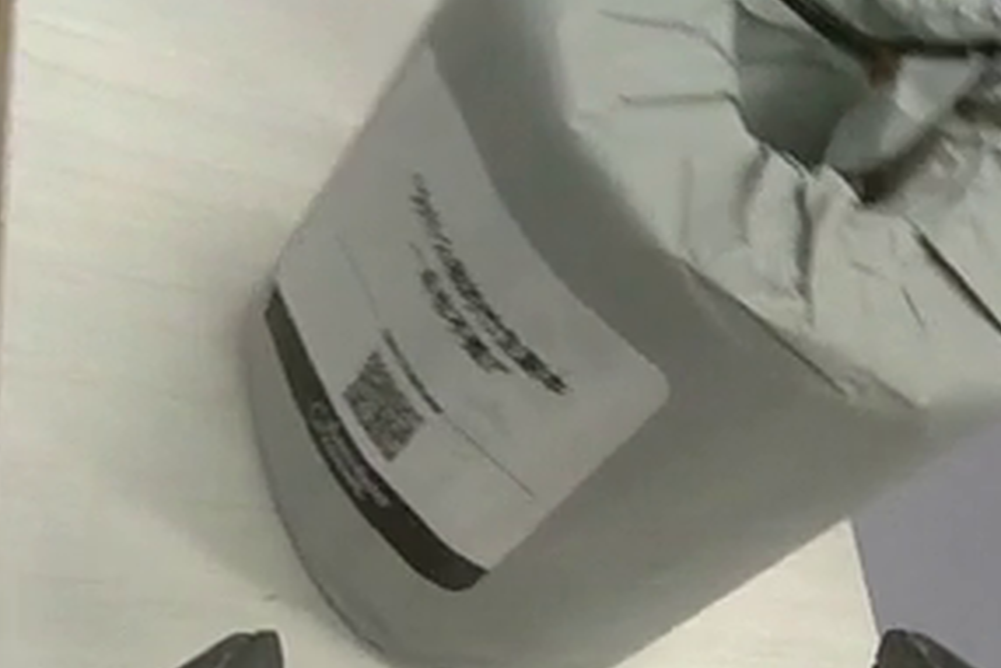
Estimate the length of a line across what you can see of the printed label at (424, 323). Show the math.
Actual size ≈ 6.2 cm
Edges: (327, 190), (555, 504)
Size in the image = √((555 - 327)² + (504 - 190)²) = 388 px
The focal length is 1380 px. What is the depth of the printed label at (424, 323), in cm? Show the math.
Distance from the camera = focal length · actual size / size in the image = 1380 · 6.2 / 388 = 22.1 cm
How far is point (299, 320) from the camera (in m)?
0.228
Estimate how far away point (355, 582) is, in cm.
24.3
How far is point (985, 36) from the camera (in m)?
0.207
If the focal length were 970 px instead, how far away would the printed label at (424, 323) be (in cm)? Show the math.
Distance from the camera = focal length · actual size / size in the image = 970 · 6.2 / 388 = 15.5 cm
